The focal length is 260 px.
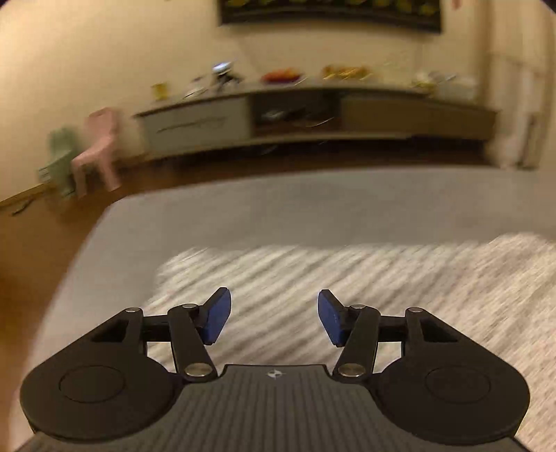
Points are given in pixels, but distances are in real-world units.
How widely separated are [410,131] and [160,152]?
143.4cm

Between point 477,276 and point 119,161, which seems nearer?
point 477,276

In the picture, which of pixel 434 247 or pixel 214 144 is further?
pixel 214 144

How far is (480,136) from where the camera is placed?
123.4 centimetres

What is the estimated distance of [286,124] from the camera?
1.324m

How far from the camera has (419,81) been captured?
1.119 m

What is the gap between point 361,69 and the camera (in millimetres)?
1290

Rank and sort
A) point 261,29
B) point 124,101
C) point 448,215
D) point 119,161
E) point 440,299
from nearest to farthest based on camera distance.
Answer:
point 440,299 → point 448,215 → point 261,29 → point 124,101 → point 119,161

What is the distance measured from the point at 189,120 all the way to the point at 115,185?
2.099 ft

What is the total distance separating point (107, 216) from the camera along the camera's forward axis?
0.355 meters

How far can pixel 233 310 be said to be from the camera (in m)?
0.216

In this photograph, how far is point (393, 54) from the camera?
1187 mm

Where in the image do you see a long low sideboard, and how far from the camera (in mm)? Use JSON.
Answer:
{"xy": [313, 115], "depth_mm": 1348}

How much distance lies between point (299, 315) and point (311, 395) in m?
0.156

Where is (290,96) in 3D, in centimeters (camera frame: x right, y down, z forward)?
(10.1, -78.5, 135.0)

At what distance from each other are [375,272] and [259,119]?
4.256 ft

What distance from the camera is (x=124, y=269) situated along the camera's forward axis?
0.264m

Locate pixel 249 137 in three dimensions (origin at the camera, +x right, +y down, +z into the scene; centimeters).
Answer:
(-12.3, -51.2, 131.4)
